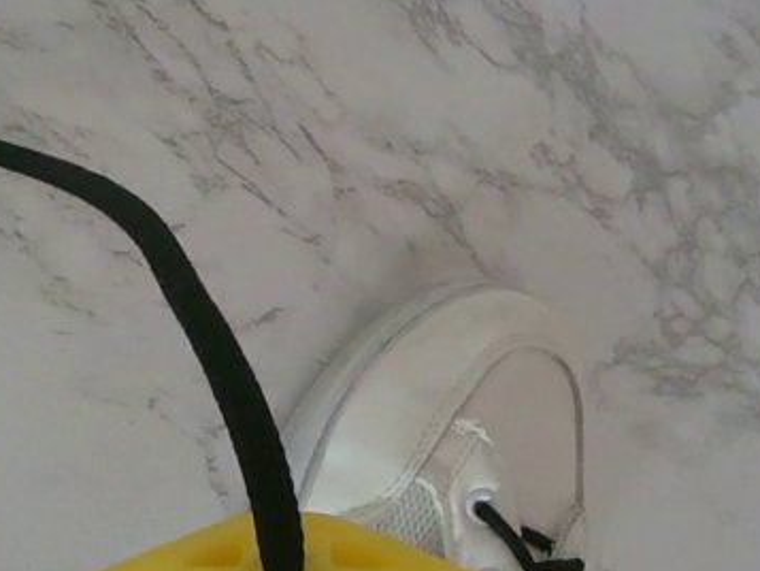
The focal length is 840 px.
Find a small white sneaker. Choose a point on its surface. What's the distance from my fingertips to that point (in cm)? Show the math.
Where the fingertips would meet: pixel (284, 559), depth ≈ 9.5 cm
Small white sneaker: pixel (433, 435), depth ≈ 21.6 cm
Ahead = object depth − fingertip depth = 21.6 − 9.5 = 12.1 cm
Right of the fingertips ≈ 4.0 cm
Down from the fingertips ≈ 0.6 cm
Total distance = √(ahead² + right² + down²) = √(12.1² + 4.0² + 0.6²) = 12.8 cm
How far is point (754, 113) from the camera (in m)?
0.440
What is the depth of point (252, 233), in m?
0.249
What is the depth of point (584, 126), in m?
0.352
